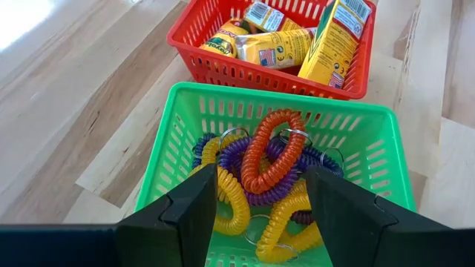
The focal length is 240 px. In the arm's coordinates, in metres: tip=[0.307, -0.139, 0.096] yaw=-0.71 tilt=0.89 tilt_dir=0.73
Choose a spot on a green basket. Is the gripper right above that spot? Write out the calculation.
Green basket: at (350, 126)
Spot straight below the gripper: (244, 203)
Offset right in the picture: about 0.079 m
Offset up in the picture: about 0.056 m
Picture right, in the arm's axes = (cos(yaw), sin(yaw)) = (cos(-0.71), sin(-0.71)) = (0.758, -0.652)
Picture up, in the arm's axes = (-sin(yaw), cos(yaw)) = (0.652, 0.758)
Move = offset right * picture right + offset up * picture up = 0.079 * (0.758, -0.652) + 0.056 * (0.652, 0.758) = (0.096, -0.009) m
Goal = tip + move = (0.307, -0.139) + (0.096, -0.009) = (0.403, -0.148) m
Length of the move = sqrt(0.096^2 + (-0.009)^2) = 0.096 m
Lined up (within 0.02 m)? 0.096 >= 0.02, so no
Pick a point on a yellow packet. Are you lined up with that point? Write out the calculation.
Yellow packet: at (325, 66)
Spot straight below the gripper: (244, 203)
Offset right in the picture: about 0.062 m
Offset up in the picture: about 0.104 m
Picture right, in the arm's axes = (cos(yaw), sin(yaw)) = (cos(-0.71), sin(-0.71)) = (0.758, -0.652)
Picture up, in the arm's axes = (-sin(yaw), cos(yaw)) = (0.652, 0.758)
Move = offset right * picture right + offset up * picture up = 0.062 * (0.758, -0.652) + 0.104 * (0.652, 0.758) = (0.115, 0.038) m
Goal = tip + move = (0.307, -0.139) + (0.115, 0.038) = (0.422, -0.101) m
Length of the move = sqrt(0.115^2 + 0.038^2) = 0.121 m
Lined up (within 0.02 m)? 0.121 >= 0.02, so no
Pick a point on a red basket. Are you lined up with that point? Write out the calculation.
Red basket: at (206, 13)
Spot straight below the gripper: (244, 203)
Offset right in the picture: about -0.034 m
Offset up in the picture: about 0.173 m
Picture right, in the arm's axes = (cos(yaw), sin(yaw)) = (cos(-0.71), sin(-0.71)) = (0.758, -0.652)
Picture up, in the arm's axes = (-sin(yaw), cos(yaw)) = (0.652, 0.758)
Move = offset right * picture right + offset up * picture up = -0.034 * (0.758, -0.652) + 0.173 * (0.652, 0.758) = (0.087, 0.153) m
Goal = tip + move = (0.307, -0.139) + (0.087, 0.153) = (0.394, 0.014) m
Length of the move = sqrt(0.087^2 + 0.153^2) = 0.176 m
Lined up (within 0.02 m)? 0.176 >= 0.02, so no
